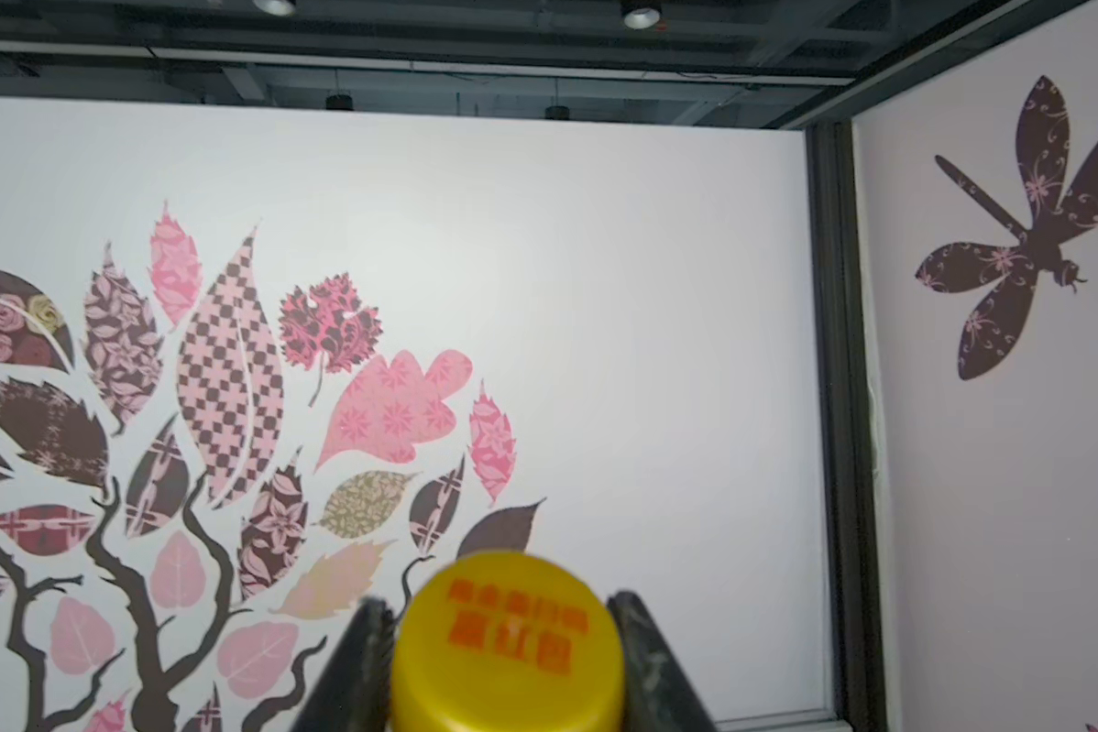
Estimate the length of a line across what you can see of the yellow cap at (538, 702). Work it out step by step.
Real size ≈ 2.8 cm
Edges: (392, 702), (622, 702)
Apparent size = 622 − 392 = 230 px
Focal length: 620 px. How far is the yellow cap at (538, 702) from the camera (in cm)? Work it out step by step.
Distance from the camera = focal length × real size ÷ apparent size = 620 × 2.8 ÷ 230 = 7.5 cm
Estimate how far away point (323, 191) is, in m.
0.533
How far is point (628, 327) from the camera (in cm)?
56.4
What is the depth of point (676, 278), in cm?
57.2
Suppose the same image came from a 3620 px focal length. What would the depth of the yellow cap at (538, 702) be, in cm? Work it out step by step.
Distance from the camera = focal length × real size ÷ apparent size = 3620 × 2.8 ÷ 230 = 44.1 cm
